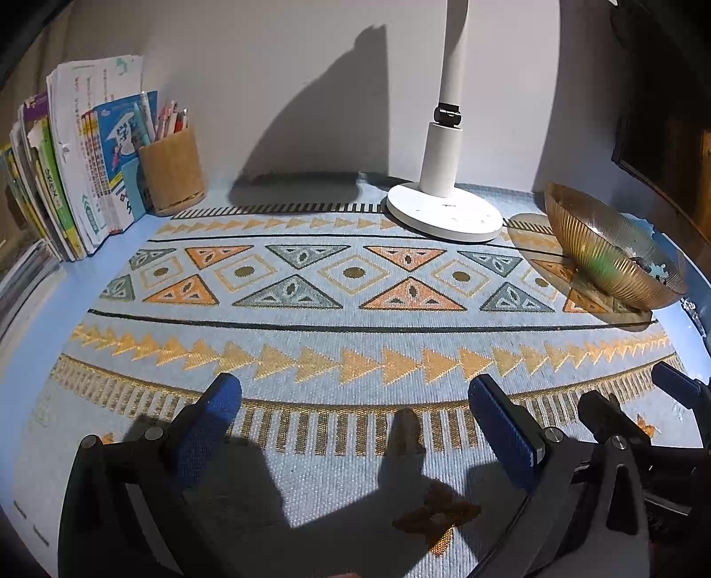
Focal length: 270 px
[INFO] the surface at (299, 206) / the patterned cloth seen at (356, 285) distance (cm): 17.3
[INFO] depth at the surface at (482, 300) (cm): 21.5
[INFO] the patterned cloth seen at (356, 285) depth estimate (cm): 22.3
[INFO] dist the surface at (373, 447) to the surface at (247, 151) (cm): 43.3
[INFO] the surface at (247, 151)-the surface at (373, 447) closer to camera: surface at (373, 447)
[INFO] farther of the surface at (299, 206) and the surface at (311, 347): surface at (299, 206)
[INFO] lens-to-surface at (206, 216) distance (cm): 32.3
